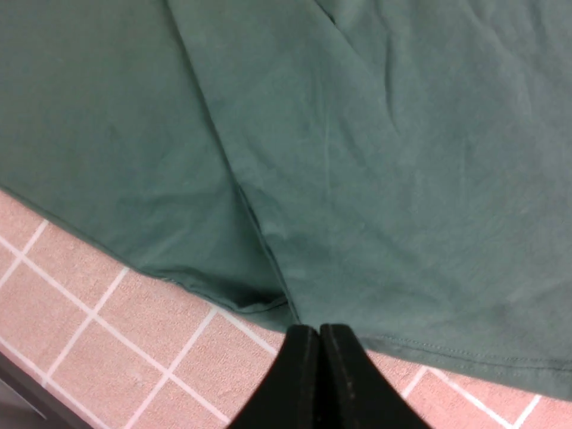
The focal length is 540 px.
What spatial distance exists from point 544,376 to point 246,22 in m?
0.222

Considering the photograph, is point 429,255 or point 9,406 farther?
point 9,406

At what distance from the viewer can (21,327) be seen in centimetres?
28.1

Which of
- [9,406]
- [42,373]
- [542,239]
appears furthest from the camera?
[9,406]

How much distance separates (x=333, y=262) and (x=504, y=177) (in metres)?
0.090

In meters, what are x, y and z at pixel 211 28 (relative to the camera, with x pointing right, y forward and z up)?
(-0.037, 0.275, 0.093)

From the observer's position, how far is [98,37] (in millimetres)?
283

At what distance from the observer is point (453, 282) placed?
25.3 cm

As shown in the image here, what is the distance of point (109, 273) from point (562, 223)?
22.1 centimetres

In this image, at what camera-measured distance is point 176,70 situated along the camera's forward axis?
0.277m

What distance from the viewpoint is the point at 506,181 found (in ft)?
0.830

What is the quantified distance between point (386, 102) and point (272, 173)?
6.5 centimetres

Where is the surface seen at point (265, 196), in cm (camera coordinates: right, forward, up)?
(-1.0, 26.6, 0.9)

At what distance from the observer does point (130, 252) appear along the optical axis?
10.73 inches

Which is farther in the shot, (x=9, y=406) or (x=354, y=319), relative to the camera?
(x=9, y=406)

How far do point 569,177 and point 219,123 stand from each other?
0.553 ft

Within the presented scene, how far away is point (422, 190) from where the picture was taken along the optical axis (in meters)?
0.257

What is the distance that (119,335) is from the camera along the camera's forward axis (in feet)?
0.897

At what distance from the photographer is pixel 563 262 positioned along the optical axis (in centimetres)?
24.8

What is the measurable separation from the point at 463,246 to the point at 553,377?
0.237ft

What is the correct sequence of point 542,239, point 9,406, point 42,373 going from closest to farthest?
point 542,239 < point 42,373 < point 9,406

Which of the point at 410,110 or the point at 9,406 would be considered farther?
the point at 9,406

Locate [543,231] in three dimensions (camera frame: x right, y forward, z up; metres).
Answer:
(0.120, 0.250, -0.008)
